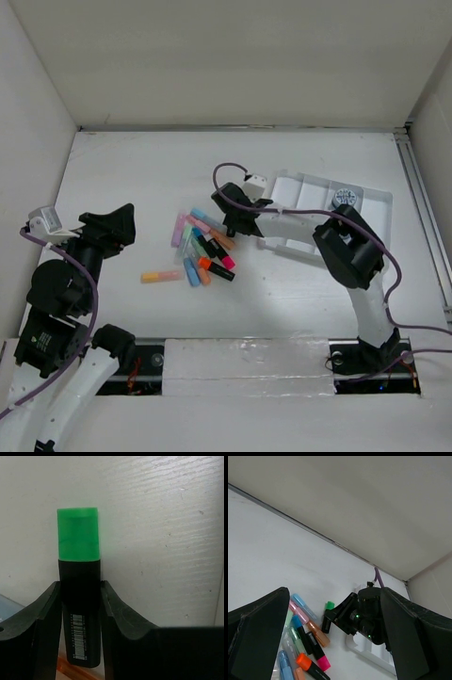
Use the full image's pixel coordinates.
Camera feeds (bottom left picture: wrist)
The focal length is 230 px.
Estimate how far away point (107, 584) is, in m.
0.135
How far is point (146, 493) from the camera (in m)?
0.137
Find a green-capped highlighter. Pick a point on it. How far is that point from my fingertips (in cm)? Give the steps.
Where the fingertips would meet: at (82, 586), depth ≈ 14.9 cm
Green-capped highlighter: at (77, 552), depth ≈ 13.4 cm
Ahead = object depth - fingertip depth = 13.4 - 14.9 = -1.5 cm
Right of the fingertips ≈ -0.2 cm
Down from the fingertips ≈ -2.1 cm
Straight-line distance = √(ahead² + right² + down²) = √((-1.5)² + (-0.2)² + (-2.1)²) = 2.6 cm
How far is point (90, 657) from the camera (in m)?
0.149
